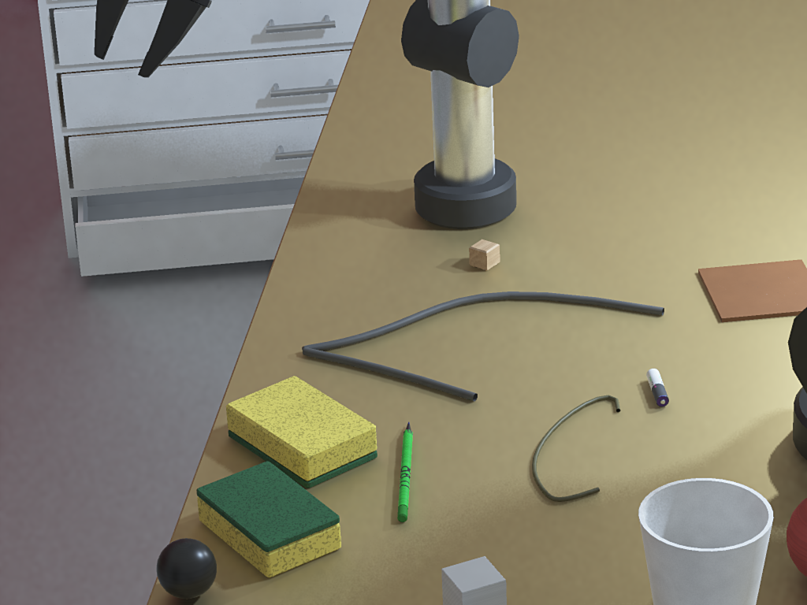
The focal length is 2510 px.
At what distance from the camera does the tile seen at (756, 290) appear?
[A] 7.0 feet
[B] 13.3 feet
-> A
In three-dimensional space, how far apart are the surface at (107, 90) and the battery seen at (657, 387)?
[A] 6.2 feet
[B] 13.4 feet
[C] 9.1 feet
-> A
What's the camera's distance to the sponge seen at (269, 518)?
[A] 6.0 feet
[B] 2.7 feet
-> A
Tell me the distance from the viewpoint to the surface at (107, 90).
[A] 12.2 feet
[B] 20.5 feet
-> A
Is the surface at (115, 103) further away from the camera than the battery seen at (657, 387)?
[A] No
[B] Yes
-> B
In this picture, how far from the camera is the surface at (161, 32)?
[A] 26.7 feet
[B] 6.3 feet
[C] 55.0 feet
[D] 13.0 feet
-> B
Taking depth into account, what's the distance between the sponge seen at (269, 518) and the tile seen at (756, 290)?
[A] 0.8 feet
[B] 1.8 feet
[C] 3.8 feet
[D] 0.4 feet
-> B
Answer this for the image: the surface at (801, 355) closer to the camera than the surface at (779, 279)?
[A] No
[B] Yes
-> B
